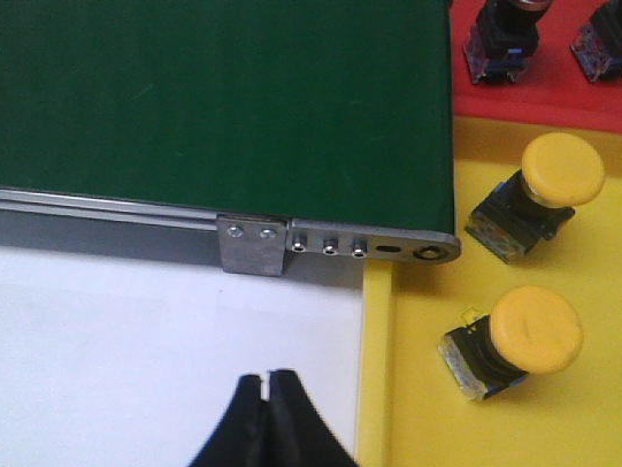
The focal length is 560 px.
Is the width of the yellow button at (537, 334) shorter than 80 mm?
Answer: Yes
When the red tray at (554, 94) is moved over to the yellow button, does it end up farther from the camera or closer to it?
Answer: Closer
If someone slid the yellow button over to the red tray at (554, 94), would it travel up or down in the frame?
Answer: Up
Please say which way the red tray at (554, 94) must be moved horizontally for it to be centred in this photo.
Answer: Left
